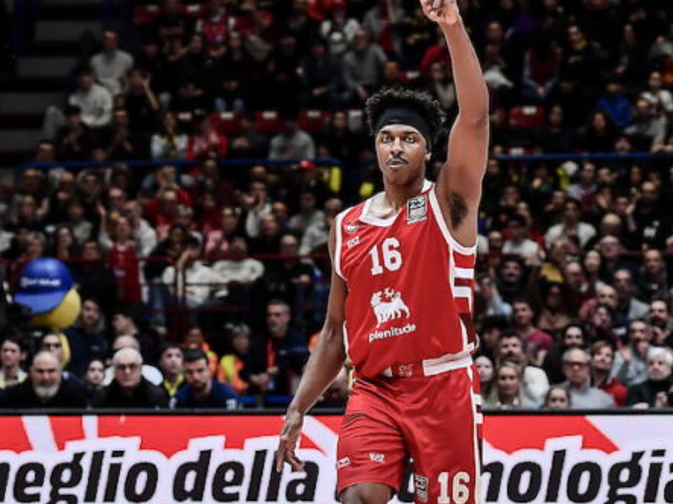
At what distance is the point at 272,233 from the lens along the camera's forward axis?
22.9m

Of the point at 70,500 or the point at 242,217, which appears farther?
the point at 242,217

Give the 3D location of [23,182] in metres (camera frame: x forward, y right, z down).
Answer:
(24.69, -3.05, -0.67)

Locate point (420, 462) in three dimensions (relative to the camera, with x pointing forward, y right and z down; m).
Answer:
(8.59, 0.28, 0.72)

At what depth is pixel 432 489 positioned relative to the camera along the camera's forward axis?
8569mm

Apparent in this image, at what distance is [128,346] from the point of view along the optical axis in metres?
19.4

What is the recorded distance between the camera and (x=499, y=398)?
18902 millimetres

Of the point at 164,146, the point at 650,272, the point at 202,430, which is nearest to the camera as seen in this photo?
the point at 202,430

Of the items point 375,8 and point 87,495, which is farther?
point 375,8

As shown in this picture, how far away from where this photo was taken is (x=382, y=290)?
8687 mm

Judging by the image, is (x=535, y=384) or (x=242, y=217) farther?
(x=242, y=217)

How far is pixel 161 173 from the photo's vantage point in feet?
78.8

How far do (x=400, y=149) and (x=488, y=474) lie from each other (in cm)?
912

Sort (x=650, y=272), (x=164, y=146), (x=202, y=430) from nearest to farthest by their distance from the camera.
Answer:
(x=202, y=430) → (x=650, y=272) → (x=164, y=146)

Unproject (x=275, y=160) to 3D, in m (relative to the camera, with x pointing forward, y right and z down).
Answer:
(24.28, -0.58, -0.88)

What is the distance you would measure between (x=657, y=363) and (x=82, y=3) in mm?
12451

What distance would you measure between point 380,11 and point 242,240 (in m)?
4.15

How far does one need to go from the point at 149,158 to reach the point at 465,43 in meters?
17.3

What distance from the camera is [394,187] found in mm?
8747

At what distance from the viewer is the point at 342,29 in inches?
1014

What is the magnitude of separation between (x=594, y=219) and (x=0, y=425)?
6497 millimetres

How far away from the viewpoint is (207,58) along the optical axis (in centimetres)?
2624

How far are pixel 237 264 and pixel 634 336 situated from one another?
4.58m
